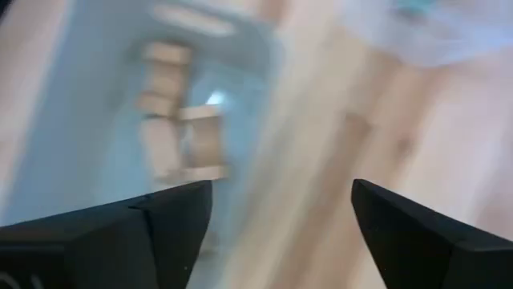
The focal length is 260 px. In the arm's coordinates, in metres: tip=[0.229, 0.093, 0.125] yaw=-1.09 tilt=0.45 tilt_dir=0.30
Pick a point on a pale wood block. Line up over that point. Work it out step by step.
Pale wood block: pixel (170, 53)
Where the gripper would land: (258, 180)
Offset right in the image ≈ -0.083 m
Offset up in the image ≈ 0.119 m
Image right, in the arm's axes = (cos(yaw), sin(yaw)) = (cos(-1.09), sin(-1.09)) = (0.462, -0.887)
Image up, in the arm's axes = (-sin(yaw), cos(yaw)) = (0.887, 0.462)
Move = offset right * image right + offset up * image up = -0.083 * (0.462, -0.887) + 0.119 * (0.887, 0.462) = (0.067, 0.129) m
Target = tip + move = (0.229, 0.093) + (0.067, 0.129) = (0.296, 0.222) m
Distance to move = sqrt(0.067^2 + 0.129^2) = 0.145 m
Lined up already (within 0.02 m)? 0.145 >= 0.02, so no
